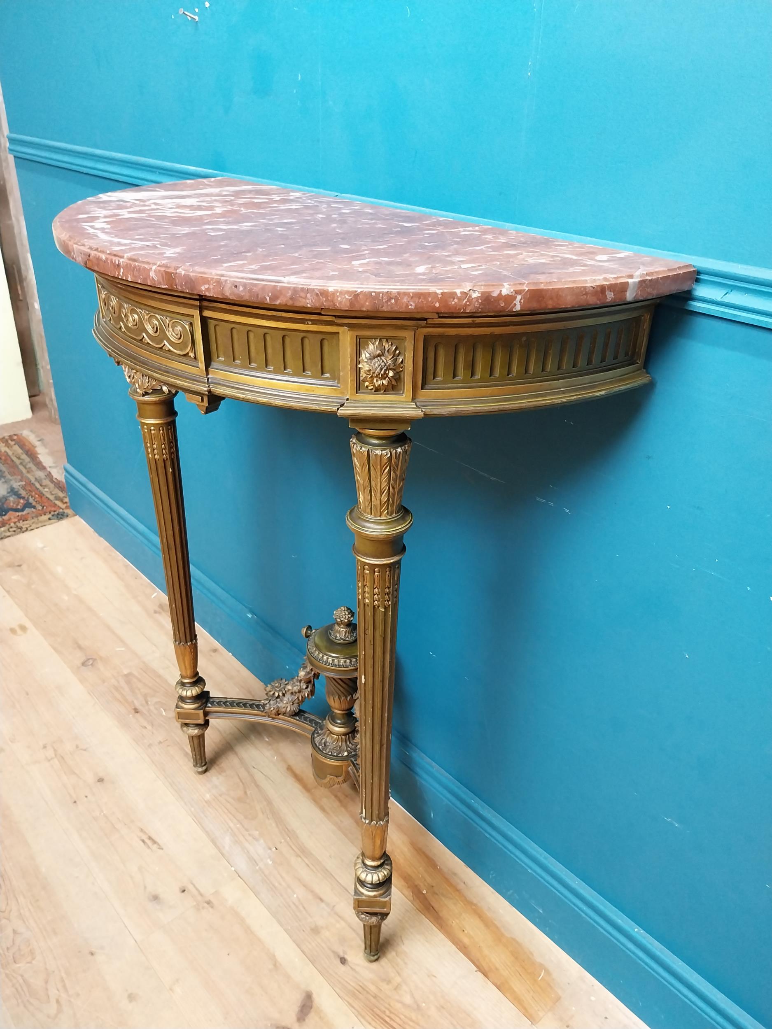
Looking at the turned wooden element at (375, 655) and the console table, what sits nearer the lens is the console table.
The distance from the camera to the red marble table top comes out to 1.34 m.
When the spot at pixel (324, 334) and the spot at pixel (241, 112) are compared by distance to the camera, the closer is the spot at pixel (324, 334).
From the lens, the spot at pixel (467, 848) is about 2.00 m away.
A string stretched from the red marble table top at (342, 255) to the turned wooden element at (375, 655) would measure 0.54 m.
The distance between the lens and the spot at pixel (597, 816) is 1.75 m.
Measured in 3D, the distance from the console table at (356, 364) to the spot at pixel (467, 848) is 1.06 m.
